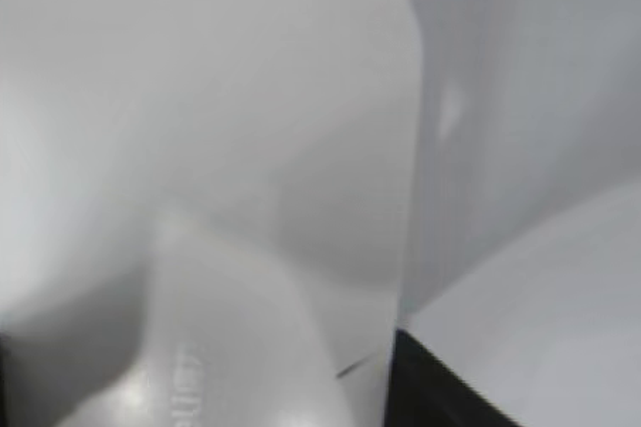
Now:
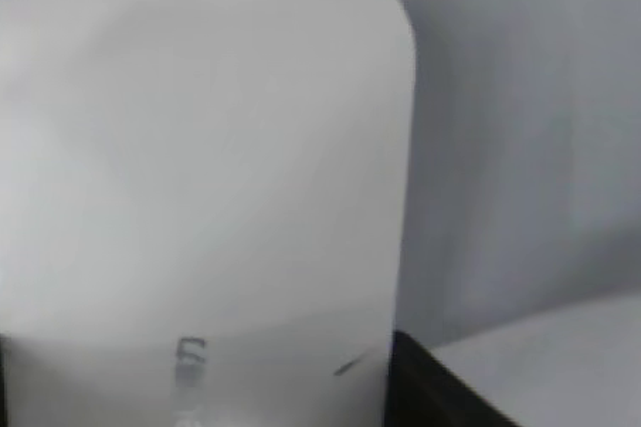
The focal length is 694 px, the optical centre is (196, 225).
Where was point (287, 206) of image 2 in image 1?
out of view
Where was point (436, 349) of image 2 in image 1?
out of view
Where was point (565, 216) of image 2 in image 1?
out of view
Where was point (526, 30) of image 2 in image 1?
out of view
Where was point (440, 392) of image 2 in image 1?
on the gripper
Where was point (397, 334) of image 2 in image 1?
on the gripper
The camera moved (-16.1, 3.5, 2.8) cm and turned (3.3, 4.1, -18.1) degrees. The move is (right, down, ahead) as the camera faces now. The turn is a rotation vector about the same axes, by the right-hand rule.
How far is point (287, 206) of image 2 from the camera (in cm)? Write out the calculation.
Same point in image 1: out of view, so can't triangulate
Estimated depth ≈ 9.8 cm
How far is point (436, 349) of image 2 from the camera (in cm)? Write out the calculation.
Same point in image 1: out of view, so can't triangulate
Estimated depth ≈ 14.7 cm
